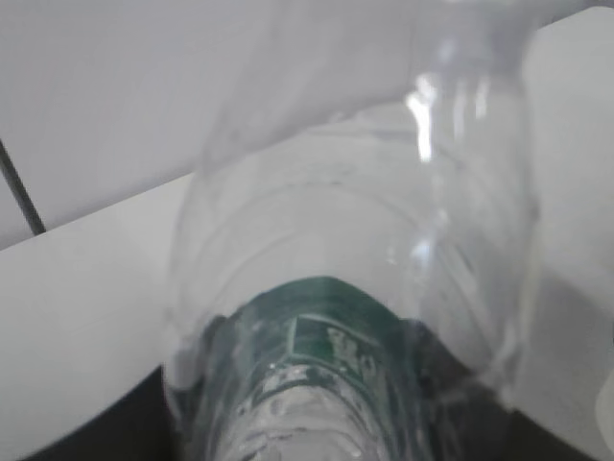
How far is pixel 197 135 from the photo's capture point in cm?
38.3

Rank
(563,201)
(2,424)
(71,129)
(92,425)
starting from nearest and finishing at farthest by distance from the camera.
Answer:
(92,425)
(2,424)
(71,129)
(563,201)

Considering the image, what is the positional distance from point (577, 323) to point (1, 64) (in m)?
0.369

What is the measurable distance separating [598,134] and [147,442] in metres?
0.500

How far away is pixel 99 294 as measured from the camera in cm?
30.0

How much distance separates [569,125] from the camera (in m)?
0.464

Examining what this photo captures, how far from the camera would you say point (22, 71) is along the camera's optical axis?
27.2 centimetres

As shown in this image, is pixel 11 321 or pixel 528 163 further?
pixel 528 163

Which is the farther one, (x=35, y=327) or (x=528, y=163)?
(x=528, y=163)

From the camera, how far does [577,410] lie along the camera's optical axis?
25.1cm

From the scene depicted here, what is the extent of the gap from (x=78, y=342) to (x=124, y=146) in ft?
0.465

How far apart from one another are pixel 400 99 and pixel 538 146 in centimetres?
13.4

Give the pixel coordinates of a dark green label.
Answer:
[326, 331]

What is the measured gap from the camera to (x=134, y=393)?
8.1cm

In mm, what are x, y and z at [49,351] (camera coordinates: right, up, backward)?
(-146, -77, -270)

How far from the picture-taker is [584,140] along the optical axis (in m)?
0.446

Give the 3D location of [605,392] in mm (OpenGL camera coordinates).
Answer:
(163, -97, -259)

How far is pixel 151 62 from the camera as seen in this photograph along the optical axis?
320 mm
